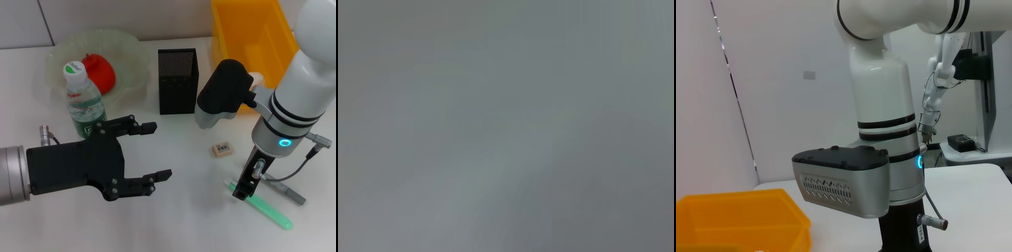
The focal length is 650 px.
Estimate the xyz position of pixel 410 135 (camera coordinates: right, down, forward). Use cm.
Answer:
(-3.0, 0.3, 20.6)

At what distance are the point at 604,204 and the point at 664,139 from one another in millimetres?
27

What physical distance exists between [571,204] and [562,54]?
0.151ft

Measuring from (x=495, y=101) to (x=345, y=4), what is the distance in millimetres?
57

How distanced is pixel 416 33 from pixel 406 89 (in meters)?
0.018

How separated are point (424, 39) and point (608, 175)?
0.233ft

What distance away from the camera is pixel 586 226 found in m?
0.197

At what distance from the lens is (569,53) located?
201mm

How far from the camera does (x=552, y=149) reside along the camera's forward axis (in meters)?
0.200

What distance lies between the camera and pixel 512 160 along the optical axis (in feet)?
0.660

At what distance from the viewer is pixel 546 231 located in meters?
0.199

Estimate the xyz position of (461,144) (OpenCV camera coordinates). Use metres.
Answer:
(-0.014, 0.006, 0.203)

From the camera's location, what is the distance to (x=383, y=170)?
0.676 ft

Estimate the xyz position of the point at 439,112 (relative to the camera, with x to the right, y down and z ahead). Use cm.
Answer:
(-2.1, -0.4, 20.5)

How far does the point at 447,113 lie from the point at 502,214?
35mm

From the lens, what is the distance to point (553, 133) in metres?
0.200

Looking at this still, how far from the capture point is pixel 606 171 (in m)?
0.197

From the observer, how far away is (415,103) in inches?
8.11
